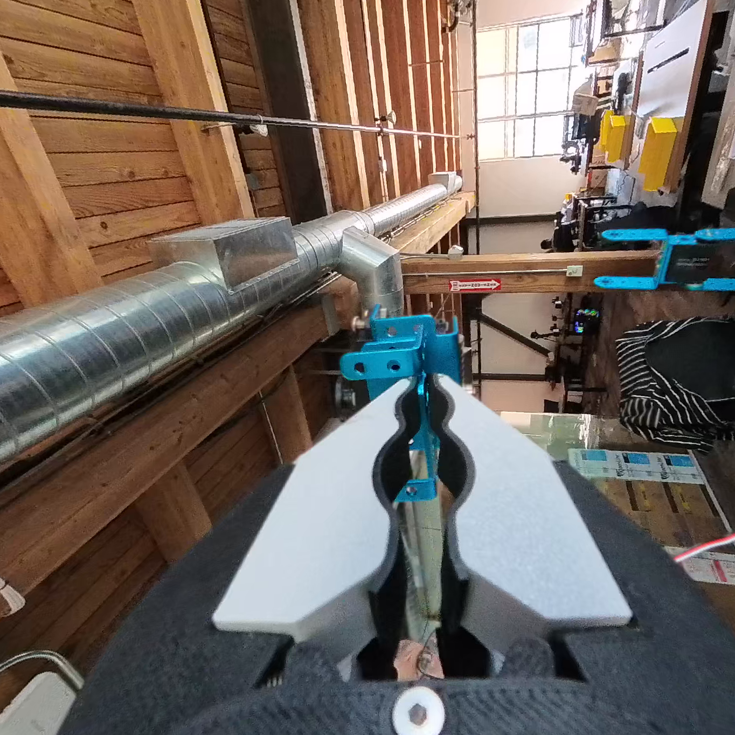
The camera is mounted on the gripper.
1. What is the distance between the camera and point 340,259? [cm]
326.9cm from the camera.
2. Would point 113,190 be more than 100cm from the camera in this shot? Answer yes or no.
Yes
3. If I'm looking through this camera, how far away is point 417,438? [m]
That's 0.137m.
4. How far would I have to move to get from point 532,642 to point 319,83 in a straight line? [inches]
200.3in or so.
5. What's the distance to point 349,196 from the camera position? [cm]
Depth: 473.1cm.
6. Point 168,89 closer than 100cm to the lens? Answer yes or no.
No
